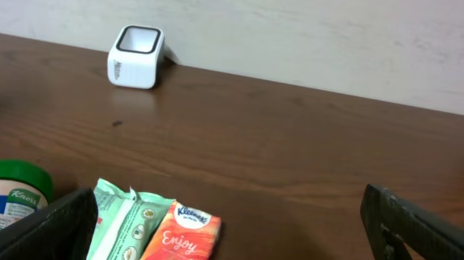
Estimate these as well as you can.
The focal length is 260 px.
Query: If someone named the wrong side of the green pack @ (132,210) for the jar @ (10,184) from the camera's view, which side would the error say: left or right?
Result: Right
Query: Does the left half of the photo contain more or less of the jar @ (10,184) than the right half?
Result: More
